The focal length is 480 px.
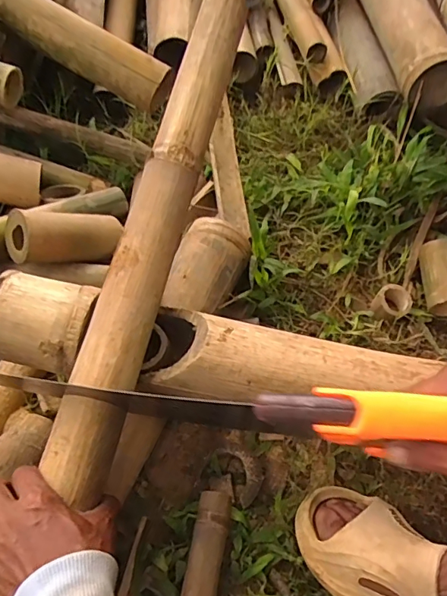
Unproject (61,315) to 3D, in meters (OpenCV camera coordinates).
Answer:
(-0.148, 0.016, 0.441)

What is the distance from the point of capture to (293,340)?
0.468m

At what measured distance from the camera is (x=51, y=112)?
72.3 cm

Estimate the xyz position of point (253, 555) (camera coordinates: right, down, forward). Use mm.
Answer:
(32, 272, 488)

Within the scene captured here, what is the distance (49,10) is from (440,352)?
69.4 cm

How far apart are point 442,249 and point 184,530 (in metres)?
0.497

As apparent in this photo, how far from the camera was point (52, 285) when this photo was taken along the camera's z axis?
18.30 inches

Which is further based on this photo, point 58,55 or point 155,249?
point 58,55

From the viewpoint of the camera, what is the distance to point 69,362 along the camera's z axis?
1.453 ft

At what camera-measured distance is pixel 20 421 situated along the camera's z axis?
20.40 inches

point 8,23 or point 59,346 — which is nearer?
point 59,346

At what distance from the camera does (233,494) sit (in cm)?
52.3

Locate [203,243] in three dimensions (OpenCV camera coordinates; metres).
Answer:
(-0.025, -0.068, 0.612)

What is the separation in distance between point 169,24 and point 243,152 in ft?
0.767

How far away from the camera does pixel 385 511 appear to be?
47.5 cm

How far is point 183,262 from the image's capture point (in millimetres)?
603

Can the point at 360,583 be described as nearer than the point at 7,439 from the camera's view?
Yes

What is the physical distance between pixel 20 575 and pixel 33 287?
0.242m

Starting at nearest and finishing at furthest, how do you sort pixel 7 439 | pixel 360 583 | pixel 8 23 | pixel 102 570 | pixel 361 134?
pixel 102 570, pixel 360 583, pixel 7 439, pixel 8 23, pixel 361 134

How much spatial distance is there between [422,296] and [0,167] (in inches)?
23.15

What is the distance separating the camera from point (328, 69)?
2.887 feet

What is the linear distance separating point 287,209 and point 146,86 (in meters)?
0.265

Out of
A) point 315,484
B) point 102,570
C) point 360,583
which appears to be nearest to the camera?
point 102,570
